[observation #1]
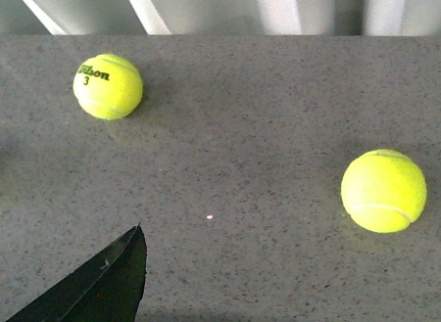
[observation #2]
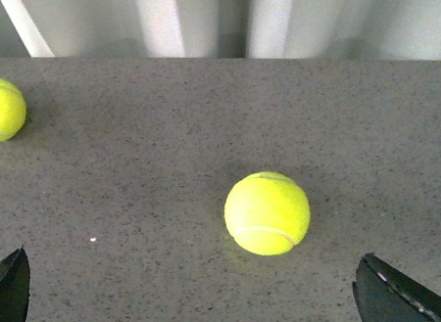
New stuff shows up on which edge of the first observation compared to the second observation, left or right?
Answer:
Left
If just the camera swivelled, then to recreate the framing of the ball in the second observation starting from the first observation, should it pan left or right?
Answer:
Right
